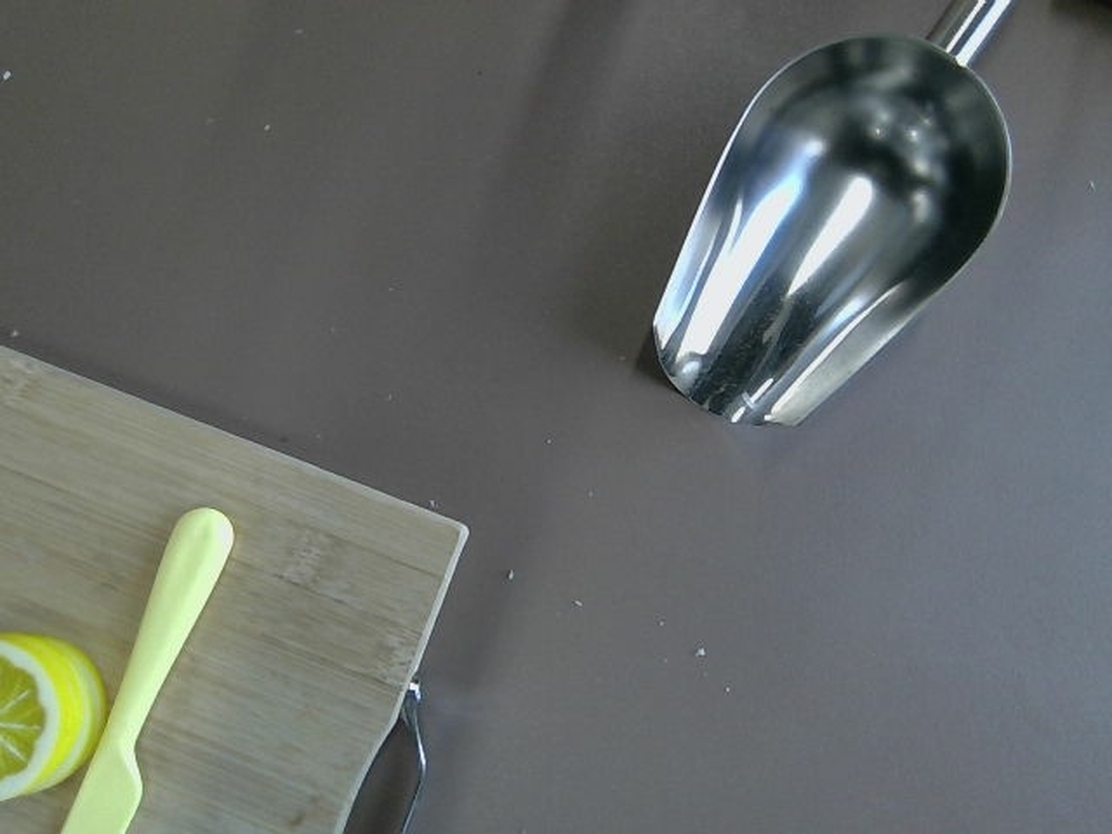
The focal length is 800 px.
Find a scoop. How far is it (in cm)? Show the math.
Pixel: (859, 186)
Opposite edges: (753, 103), (939, 289)
Apparent span = sqrt((939 - 753)**2 + (289 - 103)**2) = 263 px
True span ~ 9.6 cm
Depth = focal length * true span / apparent span = 800 * 9.6 / 263 = 29.2 cm
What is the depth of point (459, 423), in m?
0.326
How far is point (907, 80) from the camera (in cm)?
28.8
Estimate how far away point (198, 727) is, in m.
0.304
